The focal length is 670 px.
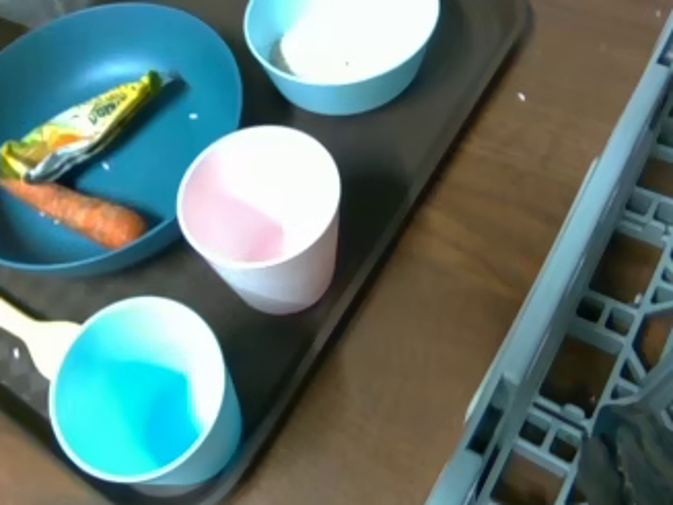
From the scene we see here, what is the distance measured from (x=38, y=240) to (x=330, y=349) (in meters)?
0.197

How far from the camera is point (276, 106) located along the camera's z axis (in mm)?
440

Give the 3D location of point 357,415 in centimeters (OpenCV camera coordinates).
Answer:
(0.9, 8.1, 34.3)

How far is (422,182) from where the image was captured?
0.393 m

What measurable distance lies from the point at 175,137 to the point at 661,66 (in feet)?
0.908

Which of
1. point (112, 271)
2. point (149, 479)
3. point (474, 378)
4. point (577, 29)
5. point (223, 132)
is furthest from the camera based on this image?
point (577, 29)

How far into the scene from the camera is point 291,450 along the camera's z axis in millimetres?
338

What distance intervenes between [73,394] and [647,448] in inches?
9.55

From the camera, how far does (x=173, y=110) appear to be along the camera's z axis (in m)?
0.442

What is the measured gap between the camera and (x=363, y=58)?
1.451 ft

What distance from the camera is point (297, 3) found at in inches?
17.51

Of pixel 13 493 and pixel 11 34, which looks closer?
pixel 13 493

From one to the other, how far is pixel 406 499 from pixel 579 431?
3.27 inches

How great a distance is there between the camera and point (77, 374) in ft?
0.918

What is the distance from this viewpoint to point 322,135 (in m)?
0.426

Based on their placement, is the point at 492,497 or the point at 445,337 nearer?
the point at 492,497

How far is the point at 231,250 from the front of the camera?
1.115 feet

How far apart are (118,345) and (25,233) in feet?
0.503

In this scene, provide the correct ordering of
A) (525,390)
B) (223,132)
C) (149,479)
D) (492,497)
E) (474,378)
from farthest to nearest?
1. (223,132)
2. (474,378)
3. (492,497)
4. (525,390)
5. (149,479)

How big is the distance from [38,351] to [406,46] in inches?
11.43

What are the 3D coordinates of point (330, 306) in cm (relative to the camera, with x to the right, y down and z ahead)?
(-0.5, 2.9, 36.9)

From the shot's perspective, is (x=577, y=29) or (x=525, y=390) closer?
(x=525, y=390)

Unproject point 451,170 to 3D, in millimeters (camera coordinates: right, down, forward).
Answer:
(66, -49, 407)
